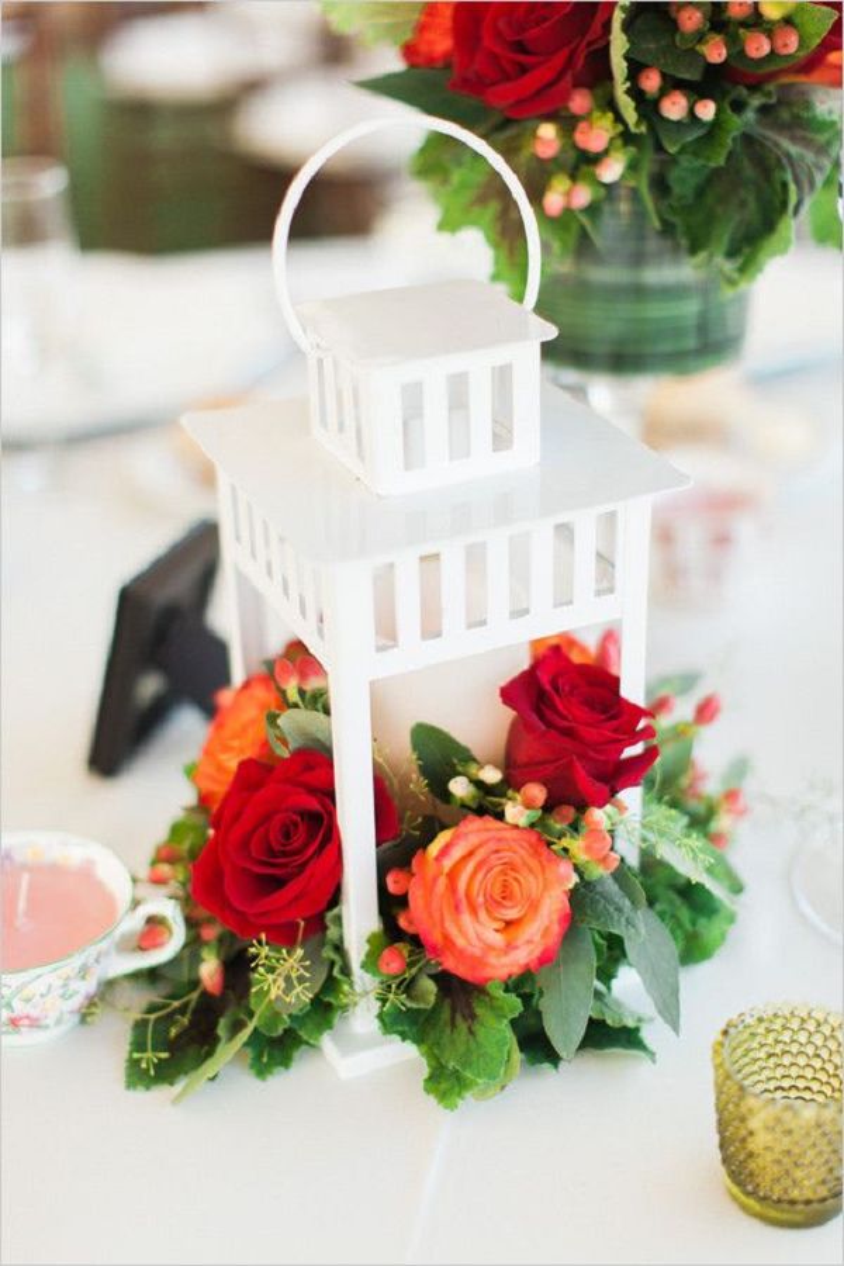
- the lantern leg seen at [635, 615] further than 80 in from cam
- no
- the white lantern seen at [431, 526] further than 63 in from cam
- no
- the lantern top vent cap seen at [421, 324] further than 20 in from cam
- yes
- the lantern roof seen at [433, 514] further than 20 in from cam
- yes
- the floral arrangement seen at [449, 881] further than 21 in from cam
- yes
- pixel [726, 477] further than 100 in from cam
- no
